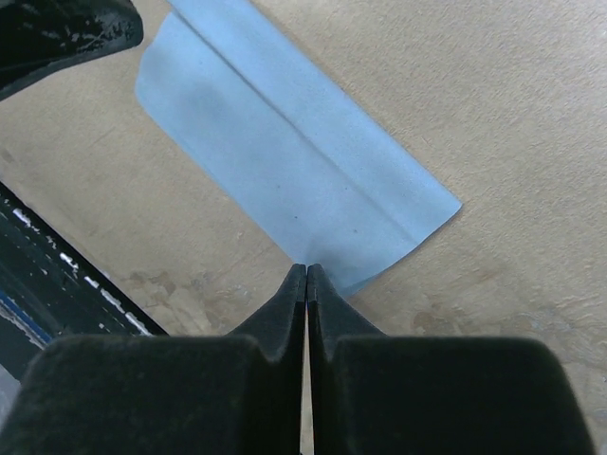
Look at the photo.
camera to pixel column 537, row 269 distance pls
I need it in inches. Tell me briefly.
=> 5.2 inches, roughly.
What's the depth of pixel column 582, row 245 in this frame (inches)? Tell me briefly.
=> Approximately 5.0 inches.
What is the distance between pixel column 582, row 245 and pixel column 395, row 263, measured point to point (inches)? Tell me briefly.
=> Around 2.5 inches.
